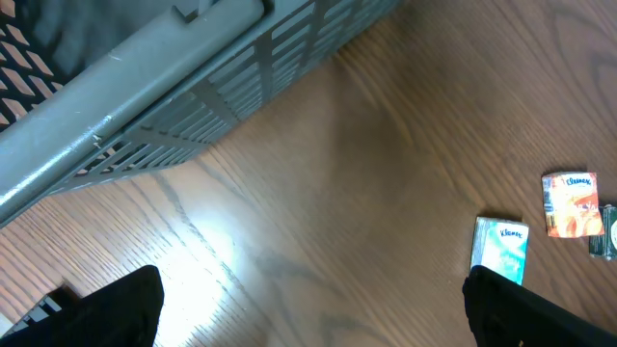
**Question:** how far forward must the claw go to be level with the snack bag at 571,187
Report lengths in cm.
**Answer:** approximately 24.2 cm

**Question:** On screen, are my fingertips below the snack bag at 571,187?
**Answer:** yes

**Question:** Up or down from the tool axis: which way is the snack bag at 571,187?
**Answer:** down

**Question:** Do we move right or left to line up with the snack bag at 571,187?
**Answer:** right

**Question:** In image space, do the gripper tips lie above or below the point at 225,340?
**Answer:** above

